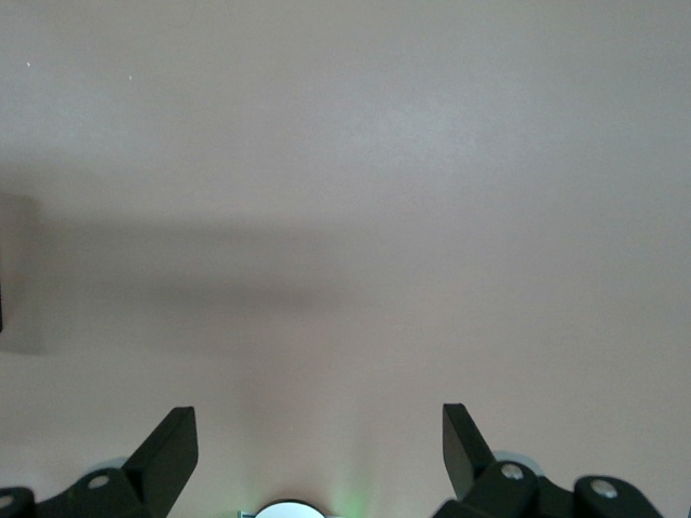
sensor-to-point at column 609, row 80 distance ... 22 inches
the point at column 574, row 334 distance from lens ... 25 inches
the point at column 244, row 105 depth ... 23 inches
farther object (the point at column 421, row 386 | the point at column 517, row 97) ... the point at column 421, row 386
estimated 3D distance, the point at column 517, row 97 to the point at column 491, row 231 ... 7 inches
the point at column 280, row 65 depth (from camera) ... 22 inches
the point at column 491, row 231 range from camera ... 24 inches
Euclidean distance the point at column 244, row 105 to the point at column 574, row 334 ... 23 inches
